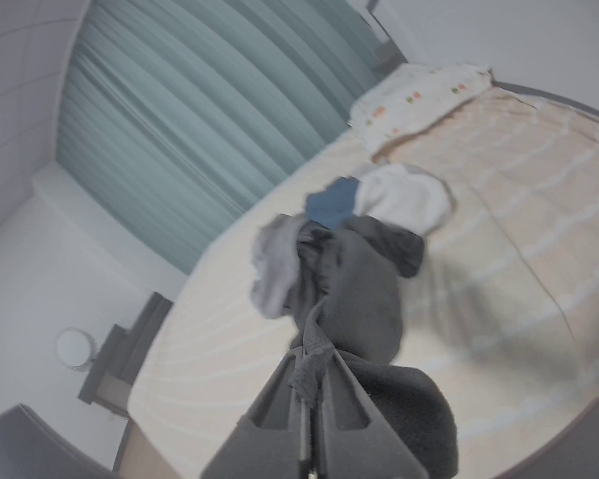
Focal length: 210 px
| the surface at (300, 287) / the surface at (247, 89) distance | 4.8 feet |
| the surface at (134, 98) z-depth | 4.2 feet |
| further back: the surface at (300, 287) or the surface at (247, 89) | The surface at (247, 89) |
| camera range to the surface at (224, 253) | 4.0 feet |
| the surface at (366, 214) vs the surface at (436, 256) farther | The surface at (366, 214) |
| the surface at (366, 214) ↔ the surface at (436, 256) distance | 0.4 feet |
